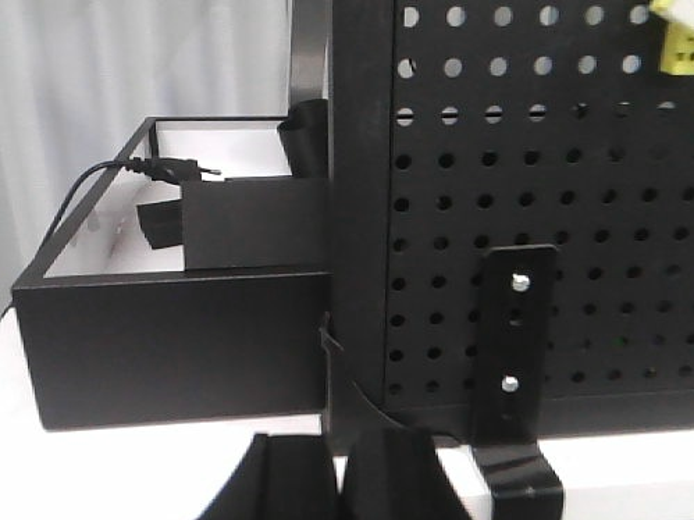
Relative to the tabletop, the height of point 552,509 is 0 millimeters.
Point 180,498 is 0 millimeters above the tabletop.
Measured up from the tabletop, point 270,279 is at 71 millimeters.
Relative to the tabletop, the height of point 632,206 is 110 millimeters.
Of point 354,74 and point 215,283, point 354,74 is higher.
